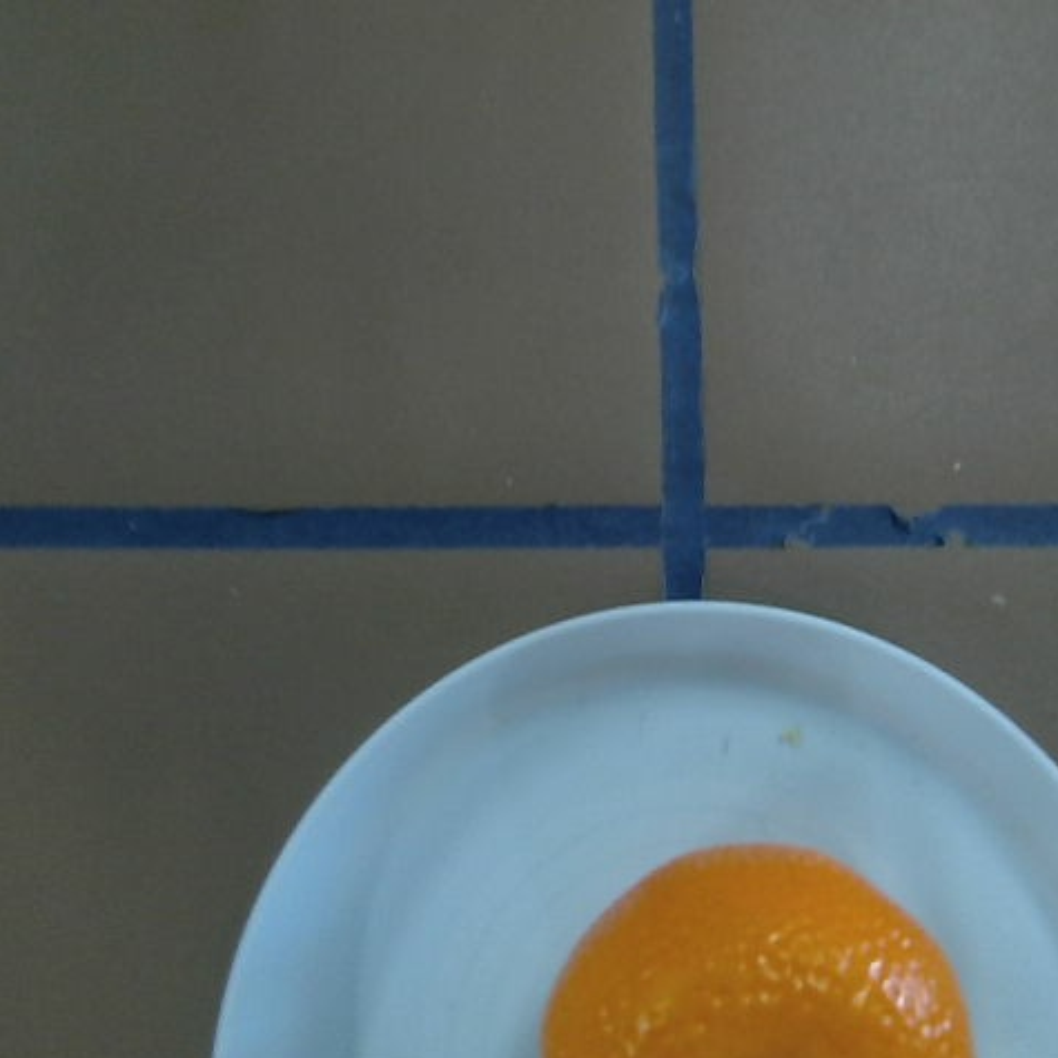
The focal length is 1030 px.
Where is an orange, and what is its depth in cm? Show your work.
Pixel: (736, 936)
Edge pixels: (573, 956), (943, 956)
Size in the image = 943 − 573 = 370 px
True size ≈ 7.1 cm
Depth = focal length × true size / size in the image = 1030 × 7.1 / 370 = 19.8 cm
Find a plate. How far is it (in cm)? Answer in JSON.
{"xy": [622, 740], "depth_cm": 21.9}
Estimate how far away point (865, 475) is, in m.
0.236
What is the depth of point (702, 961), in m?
0.180
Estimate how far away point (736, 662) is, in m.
0.217
